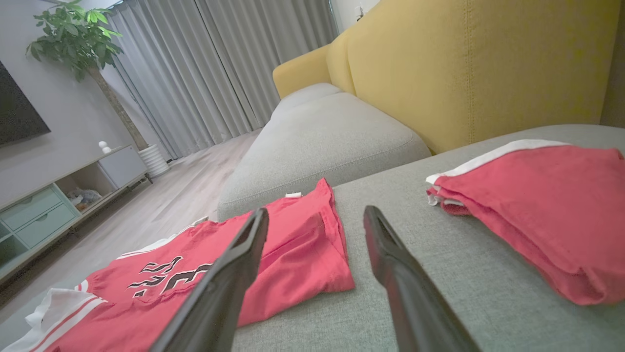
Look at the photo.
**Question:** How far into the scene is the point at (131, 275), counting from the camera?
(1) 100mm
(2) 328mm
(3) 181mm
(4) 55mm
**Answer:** 2

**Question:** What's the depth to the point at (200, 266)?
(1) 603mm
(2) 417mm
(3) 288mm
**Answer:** 3

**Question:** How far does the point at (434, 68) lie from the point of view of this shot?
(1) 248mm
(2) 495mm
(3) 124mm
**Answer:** 2

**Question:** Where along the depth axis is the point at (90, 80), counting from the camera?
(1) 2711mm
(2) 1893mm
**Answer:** 1

